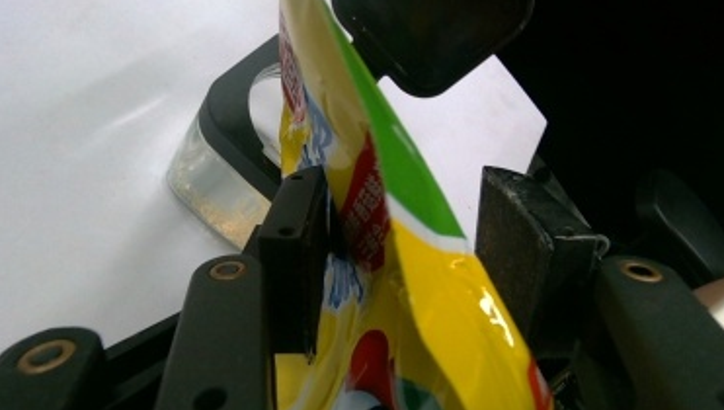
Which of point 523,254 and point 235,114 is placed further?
point 235,114

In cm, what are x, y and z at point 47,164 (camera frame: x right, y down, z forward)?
(-14.5, -1.8, 19.4)

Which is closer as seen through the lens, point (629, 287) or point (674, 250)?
point (629, 287)

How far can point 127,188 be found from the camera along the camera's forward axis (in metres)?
0.210

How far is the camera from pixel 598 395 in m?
0.071

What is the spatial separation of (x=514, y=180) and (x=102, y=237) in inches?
7.37

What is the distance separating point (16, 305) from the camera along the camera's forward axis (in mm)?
173

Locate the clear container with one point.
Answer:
(227, 170)

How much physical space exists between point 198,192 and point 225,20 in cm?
13.0

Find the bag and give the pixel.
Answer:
(408, 284)

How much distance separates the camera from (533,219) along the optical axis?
81 mm

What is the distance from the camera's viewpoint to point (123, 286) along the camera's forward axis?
19.7 centimetres

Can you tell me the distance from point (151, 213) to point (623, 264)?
206 mm

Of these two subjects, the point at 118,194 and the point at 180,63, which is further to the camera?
the point at 180,63

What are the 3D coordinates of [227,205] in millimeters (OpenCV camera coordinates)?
(-66, 0, 207)

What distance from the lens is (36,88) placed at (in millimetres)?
200

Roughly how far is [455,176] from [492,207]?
0.261m

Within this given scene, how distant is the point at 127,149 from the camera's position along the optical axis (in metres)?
0.215

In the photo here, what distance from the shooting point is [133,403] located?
62mm
